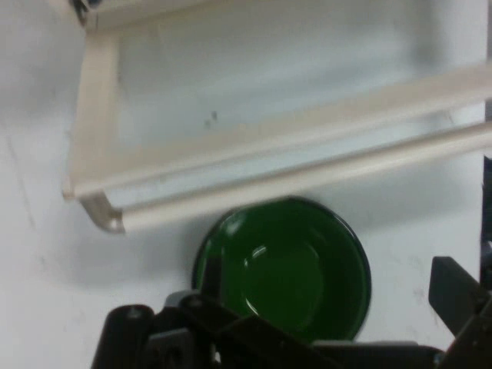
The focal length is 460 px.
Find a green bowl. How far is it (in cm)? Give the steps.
Location: (294, 269)
Edges: (211, 231), (369, 298)
Size in pixels = √((369 - 211)² + (298 - 231)²) = 172 px
Actual size ≈ 16.2 cm
Depth = focal length × actual size / size in pixels = 460 × 16.2 / 172 = 43.3 cm
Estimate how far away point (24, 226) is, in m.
0.501
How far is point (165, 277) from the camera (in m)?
0.483
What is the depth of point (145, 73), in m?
0.515
